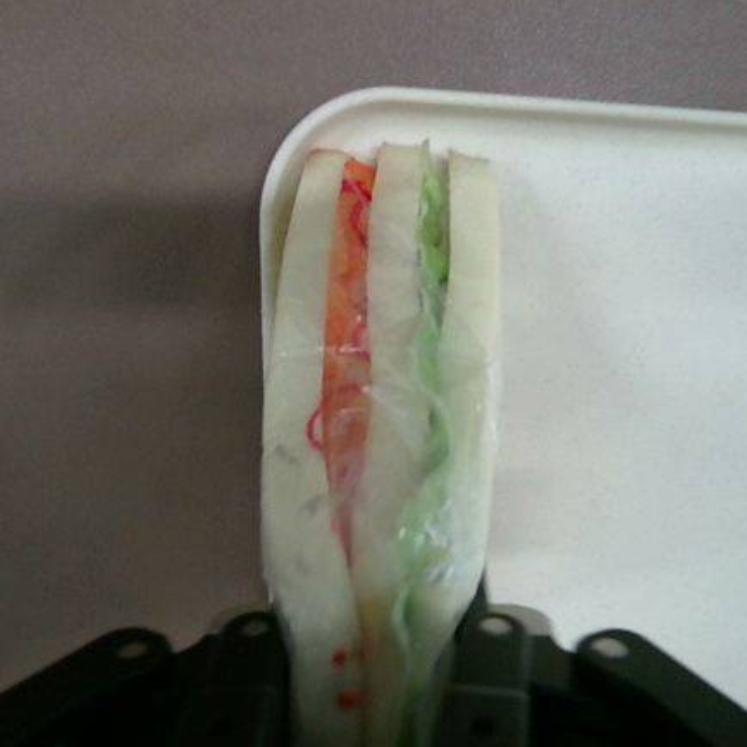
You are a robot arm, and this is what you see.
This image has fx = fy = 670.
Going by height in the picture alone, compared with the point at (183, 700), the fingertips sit higher.
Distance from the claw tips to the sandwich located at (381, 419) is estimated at 0.064 m.
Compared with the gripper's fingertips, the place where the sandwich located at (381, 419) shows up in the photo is higher.
